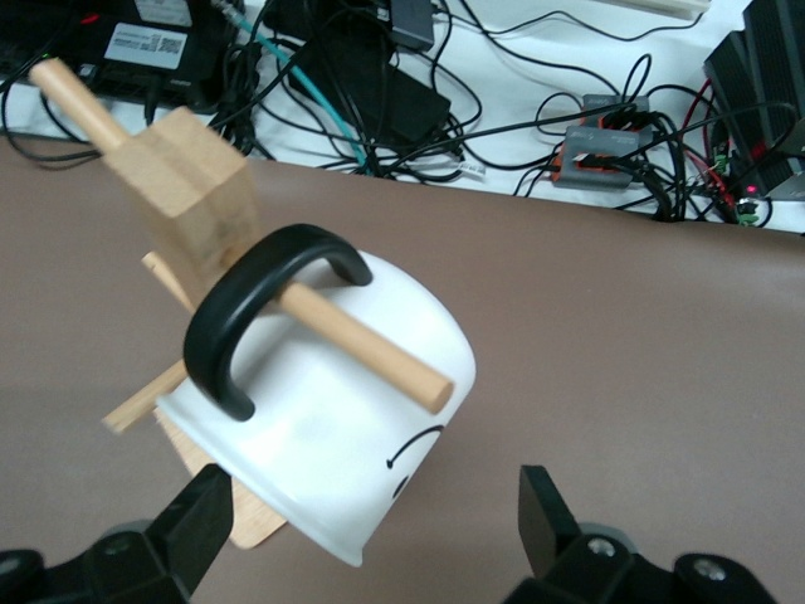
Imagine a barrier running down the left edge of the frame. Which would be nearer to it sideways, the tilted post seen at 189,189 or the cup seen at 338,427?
the tilted post
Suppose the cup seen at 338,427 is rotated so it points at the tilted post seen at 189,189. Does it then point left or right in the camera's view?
left
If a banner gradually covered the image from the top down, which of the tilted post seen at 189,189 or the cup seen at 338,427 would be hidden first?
the tilted post
